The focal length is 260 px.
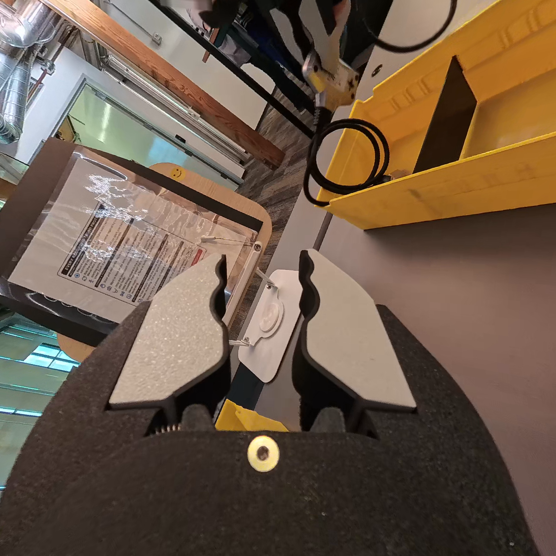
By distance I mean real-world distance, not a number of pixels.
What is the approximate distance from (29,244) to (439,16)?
91.7 cm

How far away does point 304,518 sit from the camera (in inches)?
1.71

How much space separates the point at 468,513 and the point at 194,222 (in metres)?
0.432

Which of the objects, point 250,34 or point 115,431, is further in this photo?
point 250,34

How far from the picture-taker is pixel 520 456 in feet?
0.698

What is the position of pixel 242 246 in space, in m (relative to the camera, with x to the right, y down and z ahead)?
(-0.062, -0.055, 0.429)

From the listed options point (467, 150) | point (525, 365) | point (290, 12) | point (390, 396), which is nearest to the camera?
point (390, 396)

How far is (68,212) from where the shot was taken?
0.373m

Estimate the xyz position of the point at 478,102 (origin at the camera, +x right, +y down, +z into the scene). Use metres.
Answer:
(0.278, -0.247, 0.371)

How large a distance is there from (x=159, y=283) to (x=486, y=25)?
0.530m

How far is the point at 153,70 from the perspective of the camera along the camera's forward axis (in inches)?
92.29

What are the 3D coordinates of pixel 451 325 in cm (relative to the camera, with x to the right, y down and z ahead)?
(18.1, 4.8, 28.7)

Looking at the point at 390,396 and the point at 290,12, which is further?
the point at 290,12

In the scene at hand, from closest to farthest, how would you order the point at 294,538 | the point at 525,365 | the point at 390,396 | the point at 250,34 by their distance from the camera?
the point at 294,538, the point at 390,396, the point at 525,365, the point at 250,34

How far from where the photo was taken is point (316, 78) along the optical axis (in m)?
0.321

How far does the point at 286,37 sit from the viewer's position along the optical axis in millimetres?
311

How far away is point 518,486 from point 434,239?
247mm

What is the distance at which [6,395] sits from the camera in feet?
13.719

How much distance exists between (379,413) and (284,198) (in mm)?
2656

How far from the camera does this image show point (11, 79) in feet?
7.813

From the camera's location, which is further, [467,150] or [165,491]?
[467,150]

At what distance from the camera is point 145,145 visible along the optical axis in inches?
153.85
